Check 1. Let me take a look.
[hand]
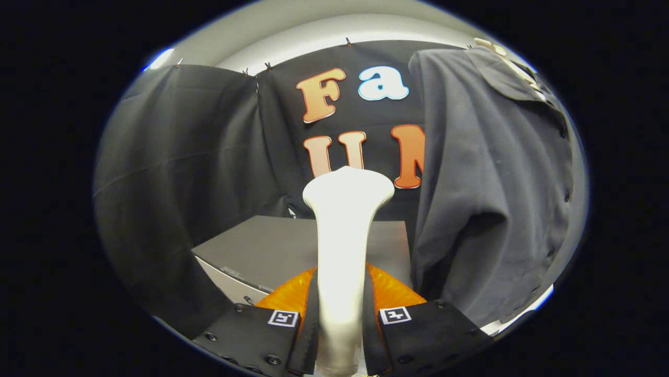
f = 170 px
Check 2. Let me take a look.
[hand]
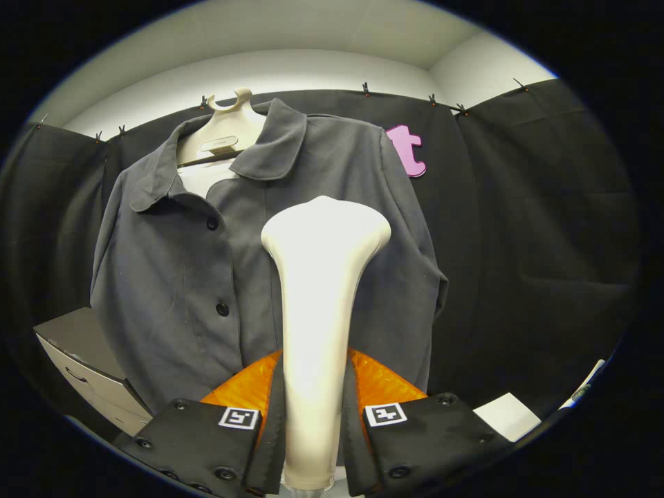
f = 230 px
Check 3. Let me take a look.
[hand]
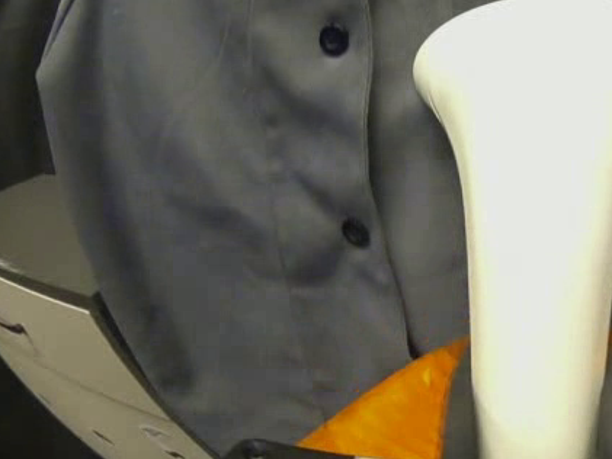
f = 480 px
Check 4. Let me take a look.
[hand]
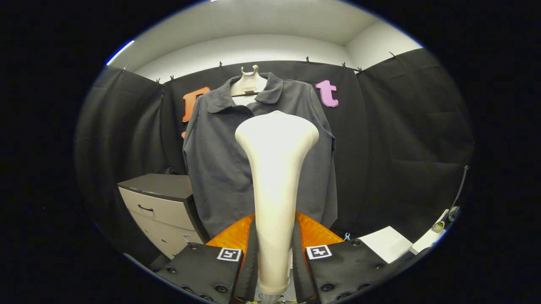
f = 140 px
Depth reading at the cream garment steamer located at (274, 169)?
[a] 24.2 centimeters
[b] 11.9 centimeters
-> b
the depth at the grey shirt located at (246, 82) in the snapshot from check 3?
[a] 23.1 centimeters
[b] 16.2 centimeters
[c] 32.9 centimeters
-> a
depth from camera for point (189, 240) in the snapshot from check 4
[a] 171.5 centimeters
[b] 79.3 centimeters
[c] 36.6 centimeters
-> c
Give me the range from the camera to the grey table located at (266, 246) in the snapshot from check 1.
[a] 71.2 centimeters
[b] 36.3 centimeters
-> b
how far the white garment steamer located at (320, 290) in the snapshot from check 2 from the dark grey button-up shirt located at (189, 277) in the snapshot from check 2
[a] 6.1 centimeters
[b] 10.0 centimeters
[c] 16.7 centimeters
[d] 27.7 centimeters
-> c
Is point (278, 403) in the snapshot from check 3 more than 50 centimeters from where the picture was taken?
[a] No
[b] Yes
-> a
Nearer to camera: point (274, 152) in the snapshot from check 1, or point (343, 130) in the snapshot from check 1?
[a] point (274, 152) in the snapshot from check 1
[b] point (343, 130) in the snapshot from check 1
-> b
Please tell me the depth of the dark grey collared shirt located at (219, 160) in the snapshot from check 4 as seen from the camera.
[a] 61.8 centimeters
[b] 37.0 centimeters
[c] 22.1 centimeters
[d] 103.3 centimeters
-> b
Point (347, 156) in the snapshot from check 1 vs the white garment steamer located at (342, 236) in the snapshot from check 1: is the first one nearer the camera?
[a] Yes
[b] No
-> b
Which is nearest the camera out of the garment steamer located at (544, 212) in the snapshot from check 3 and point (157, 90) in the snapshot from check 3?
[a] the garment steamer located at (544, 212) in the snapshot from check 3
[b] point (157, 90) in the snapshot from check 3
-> a
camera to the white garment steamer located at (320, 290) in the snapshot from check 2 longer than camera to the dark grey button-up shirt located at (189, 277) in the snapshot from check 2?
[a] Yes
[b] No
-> b
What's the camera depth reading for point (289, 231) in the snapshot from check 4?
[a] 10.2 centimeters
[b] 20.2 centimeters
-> a
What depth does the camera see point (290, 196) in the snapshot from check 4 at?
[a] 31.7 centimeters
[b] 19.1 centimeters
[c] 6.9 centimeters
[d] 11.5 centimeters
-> d
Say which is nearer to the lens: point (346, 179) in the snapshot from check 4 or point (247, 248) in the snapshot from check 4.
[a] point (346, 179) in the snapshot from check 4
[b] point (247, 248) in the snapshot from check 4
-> b
